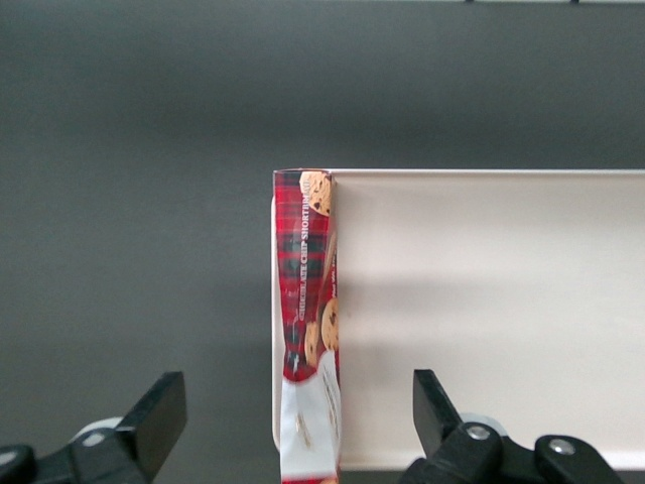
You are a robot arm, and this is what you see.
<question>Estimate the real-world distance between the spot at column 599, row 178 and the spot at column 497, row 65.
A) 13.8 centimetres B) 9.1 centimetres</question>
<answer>A) 13.8 centimetres</answer>
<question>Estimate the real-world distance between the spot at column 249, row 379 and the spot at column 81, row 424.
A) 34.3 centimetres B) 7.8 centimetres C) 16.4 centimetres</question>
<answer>C) 16.4 centimetres</answer>
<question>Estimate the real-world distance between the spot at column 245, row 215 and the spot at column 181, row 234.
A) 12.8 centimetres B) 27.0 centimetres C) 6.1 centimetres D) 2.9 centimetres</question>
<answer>C) 6.1 centimetres</answer>
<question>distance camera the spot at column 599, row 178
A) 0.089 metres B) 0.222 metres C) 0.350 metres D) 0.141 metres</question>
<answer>C) 0.350 metres</answer>
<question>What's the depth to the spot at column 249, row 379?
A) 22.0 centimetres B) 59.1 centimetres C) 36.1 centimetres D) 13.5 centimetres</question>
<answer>C) 36.1 centimetres</answer>
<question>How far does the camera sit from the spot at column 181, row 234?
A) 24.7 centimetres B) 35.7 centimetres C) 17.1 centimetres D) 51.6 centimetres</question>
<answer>B) 35.7 centimetres</answer>
